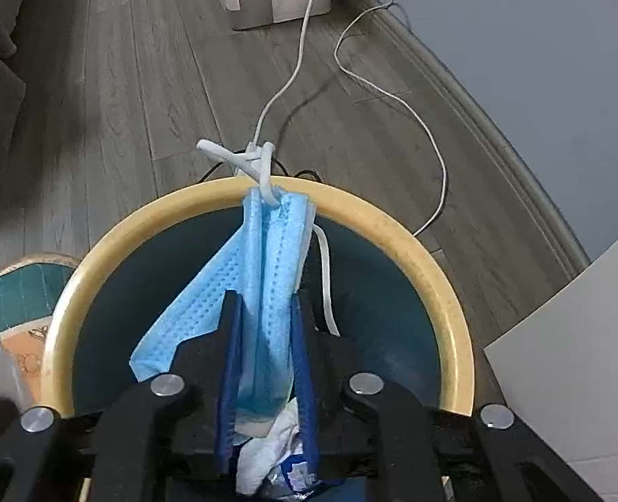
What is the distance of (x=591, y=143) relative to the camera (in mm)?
405

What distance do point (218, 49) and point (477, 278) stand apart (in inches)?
25.54

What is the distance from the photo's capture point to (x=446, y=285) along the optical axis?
9.95 inches

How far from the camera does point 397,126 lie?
66.5cm

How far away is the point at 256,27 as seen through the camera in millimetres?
809

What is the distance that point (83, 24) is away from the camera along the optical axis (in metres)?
0.846

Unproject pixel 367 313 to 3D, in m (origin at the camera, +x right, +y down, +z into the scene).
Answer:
(0.048, 0.051, 0.340)

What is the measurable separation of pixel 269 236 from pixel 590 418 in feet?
1.190

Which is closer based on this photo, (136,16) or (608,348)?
(608,348)

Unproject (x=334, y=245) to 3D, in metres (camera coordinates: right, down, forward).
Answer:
(0.019, -0.004, 0.309)

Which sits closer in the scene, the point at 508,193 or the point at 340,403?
the point at 340,403

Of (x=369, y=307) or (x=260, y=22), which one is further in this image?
(x=260, y=22)

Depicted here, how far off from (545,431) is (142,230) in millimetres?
446

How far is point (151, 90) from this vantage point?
71.0cm

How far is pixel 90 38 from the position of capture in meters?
0.810

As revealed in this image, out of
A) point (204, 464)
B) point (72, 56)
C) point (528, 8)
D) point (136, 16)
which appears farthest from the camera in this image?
point (136, 16)

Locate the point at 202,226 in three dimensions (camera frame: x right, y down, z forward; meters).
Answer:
(-0.075, -0.017, 0.290)

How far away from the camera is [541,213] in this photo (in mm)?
530

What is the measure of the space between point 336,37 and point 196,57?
11.53 inches

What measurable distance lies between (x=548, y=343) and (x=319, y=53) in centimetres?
66.1

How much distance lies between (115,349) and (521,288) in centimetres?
49.7

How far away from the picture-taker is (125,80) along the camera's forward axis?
72.9 centimetres

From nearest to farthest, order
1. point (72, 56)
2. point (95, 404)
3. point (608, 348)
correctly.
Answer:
point (95, 404), point (608, 348), point (72, 56)
